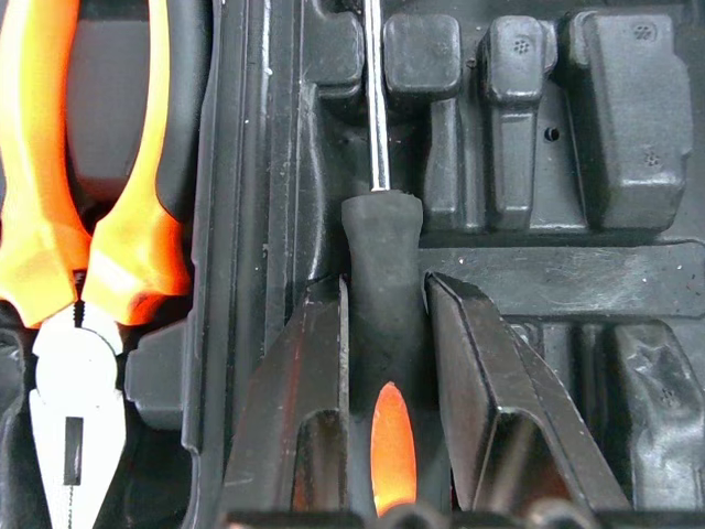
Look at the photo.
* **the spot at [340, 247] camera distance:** 0.103 metres
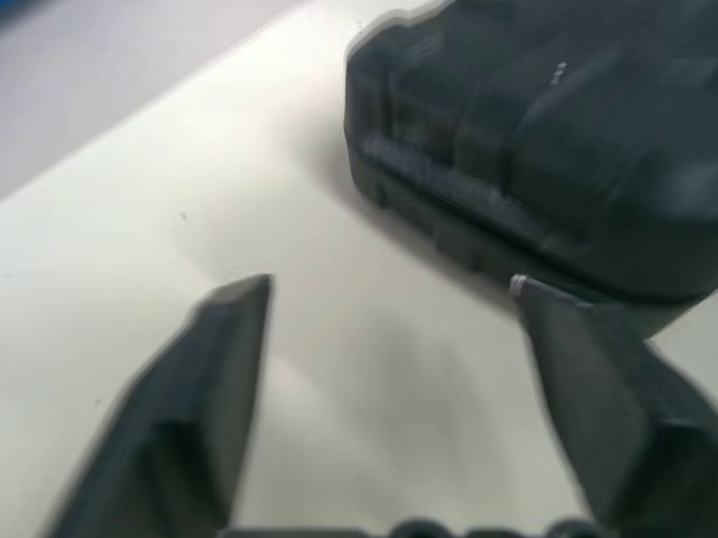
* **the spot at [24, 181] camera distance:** 0.198 metres
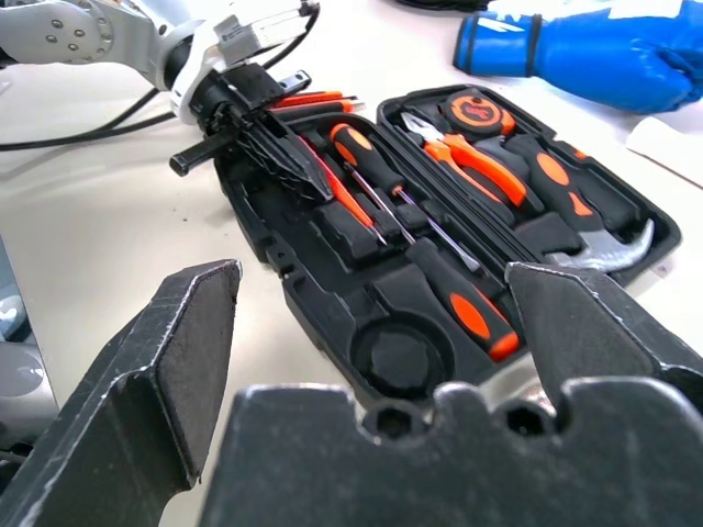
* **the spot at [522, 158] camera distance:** 0.356 metres
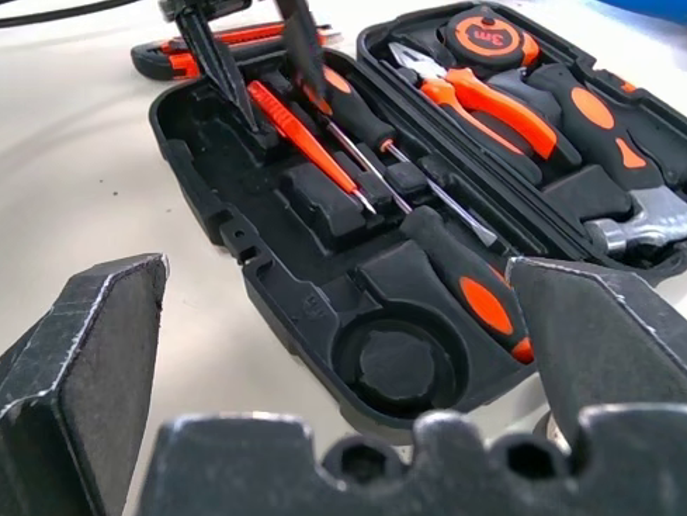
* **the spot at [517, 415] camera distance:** 0.245 metres
